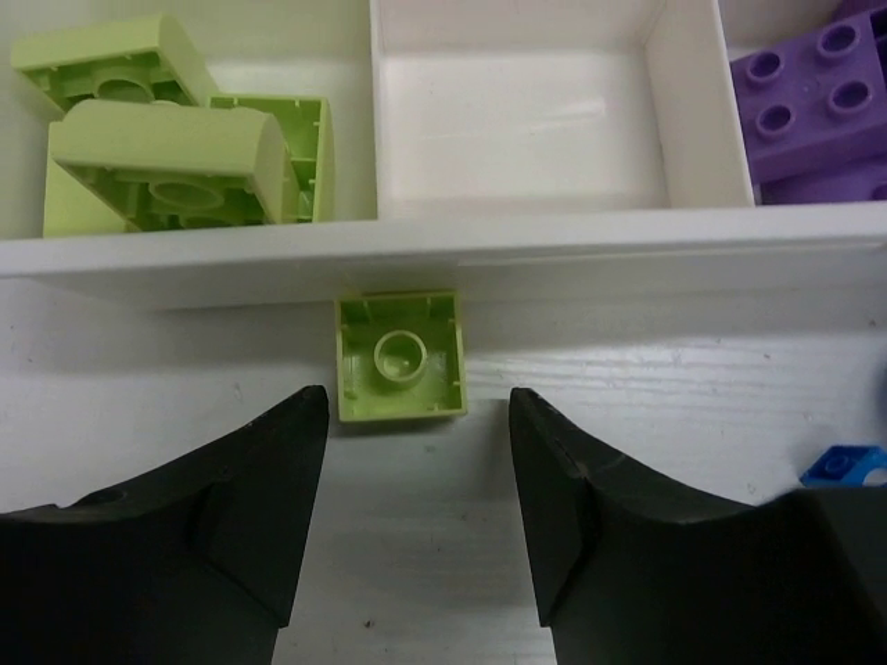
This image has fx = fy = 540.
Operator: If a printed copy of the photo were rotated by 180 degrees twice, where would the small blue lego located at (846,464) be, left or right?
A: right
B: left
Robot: A
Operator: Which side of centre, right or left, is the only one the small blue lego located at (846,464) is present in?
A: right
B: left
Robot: A
